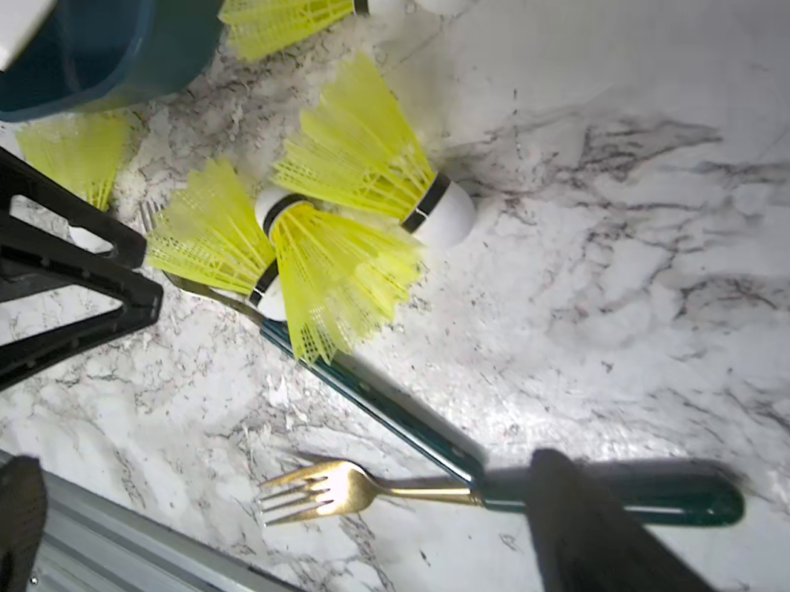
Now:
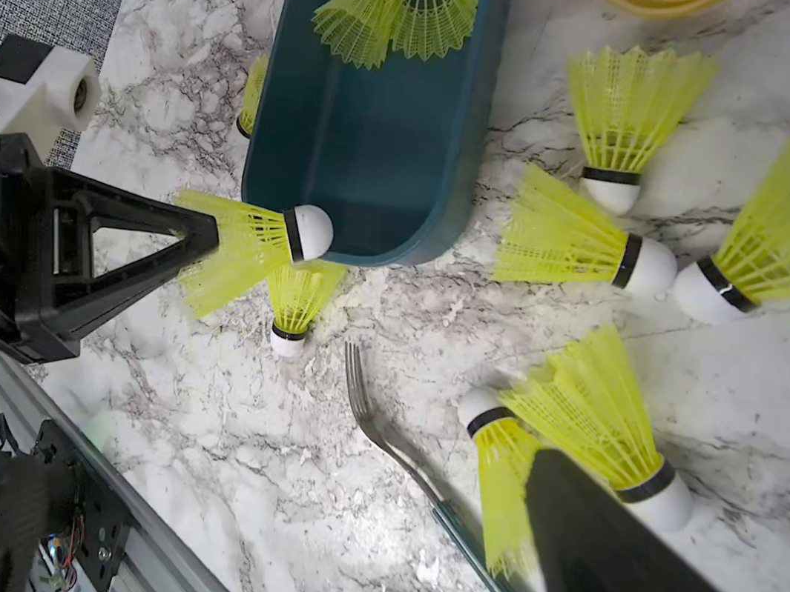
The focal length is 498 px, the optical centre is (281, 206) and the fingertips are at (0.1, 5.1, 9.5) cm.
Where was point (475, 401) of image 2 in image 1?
[265, 199]
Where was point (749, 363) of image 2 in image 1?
[500, 41]
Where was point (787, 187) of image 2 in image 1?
out of view
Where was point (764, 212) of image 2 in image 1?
out of view
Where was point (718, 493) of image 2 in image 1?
[497, 187]
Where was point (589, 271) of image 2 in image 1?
[328, 4]
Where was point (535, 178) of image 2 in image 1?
out of view
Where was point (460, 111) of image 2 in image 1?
out of view
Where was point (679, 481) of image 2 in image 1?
[457, 191]
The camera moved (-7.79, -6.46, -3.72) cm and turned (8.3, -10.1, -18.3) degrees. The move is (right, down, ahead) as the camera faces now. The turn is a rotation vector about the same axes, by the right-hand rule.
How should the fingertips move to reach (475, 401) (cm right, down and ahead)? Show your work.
Same point in image 1: (265, 199)
Lens distortion: small
Corrected for the turn = (265, 199) rotated by (-8.3, 10.1, 18.3) degrees = (344, 280)
Disparity in x = 344 - 475 = -131 px
Pixels from centre = 344 - 281 = 63 px
Depth = (focal length · move right - pixels from centre · move ahead) / disparity = (498 · (-7.79) - 63 · (-3.72)) / (-131) = (-3879.42 - (-234.36)) / (-131) = -3645.06 / (-131) = 27.8 cm
Right of the camera ≈ 10.9 cm
Down from the camera ≈ 10.2 cm
From the fingertips = (right, down, depth) - fingertips = (10.9, 10.2, 27.8) - (0.1, 5.1, 9.5) = (10.8, 5.1, 18.3) cm
If I closed now, would that point be between the fingertips? no
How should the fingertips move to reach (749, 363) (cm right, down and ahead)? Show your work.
Same point in image 1: (500, 41)
Lens distortion: small, but non-square pixels can throw off triangulation
Depth ≈ 22.5 cm
Right of the camera ≈ 21.2 cm
Down from the camera ≈ 6.6 cm
From the fingertips = (right, down, depth) - fingertips = (21.2, 6.6, 22.5) - (0.1, 5.1, 9.5) = (21.1, 1.5, 13.0) cm
If I closed now, would that point be between the fingertips? no
